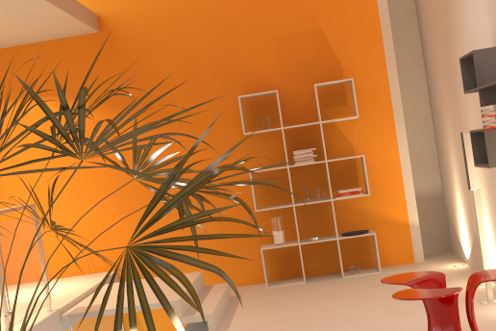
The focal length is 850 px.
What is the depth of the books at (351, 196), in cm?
876.5
